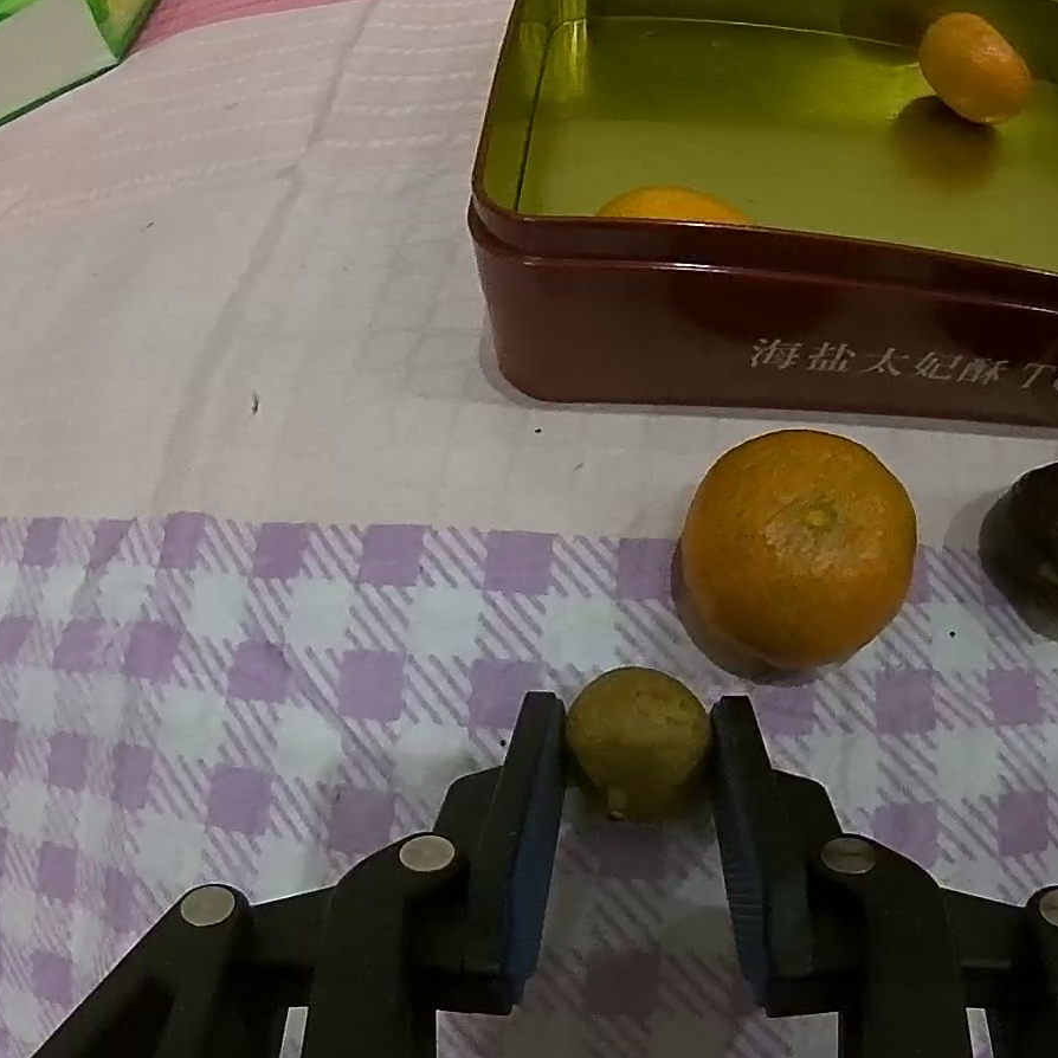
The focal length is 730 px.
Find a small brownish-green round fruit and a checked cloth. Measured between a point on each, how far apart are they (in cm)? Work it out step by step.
Small brownish-green round fruit: pixel (637, 757), depth ≈ 10.4 cm
Checked cloth: pixel (39, 672), depth ≈ 12.6 cm
Gap in the image plane ≈ 13.8 cm
Depth gap = 12.6 - 10.4 = 2.2 cm
Total distance = √(gap in the image plane² + depth gap²) = √(13.8² + 2.2²) = 14.0 cm
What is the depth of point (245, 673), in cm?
12.9
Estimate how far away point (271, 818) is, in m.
0.119
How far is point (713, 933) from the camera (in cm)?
11.5
